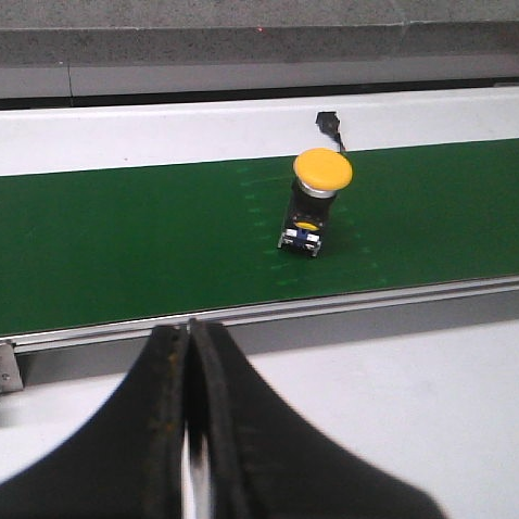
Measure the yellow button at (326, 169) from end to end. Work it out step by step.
Actual span ≈ 3.6 cm
Opposite edges: (294, 169), (352, 169)
Span in the image = 352 - 294 = 58 px
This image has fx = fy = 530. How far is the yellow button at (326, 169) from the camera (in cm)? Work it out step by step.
Depth = focal length · actual span / span in the image = 530 · 3.6 / 58 = 32.9 cm
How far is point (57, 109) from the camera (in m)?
0.602
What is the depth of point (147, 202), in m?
0.422
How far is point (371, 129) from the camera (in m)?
0.617
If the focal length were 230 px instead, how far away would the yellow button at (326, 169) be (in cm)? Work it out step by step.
Depth = focal length · actual span / span in the image = 230 · 3.6 / 58 = 14.3 cm
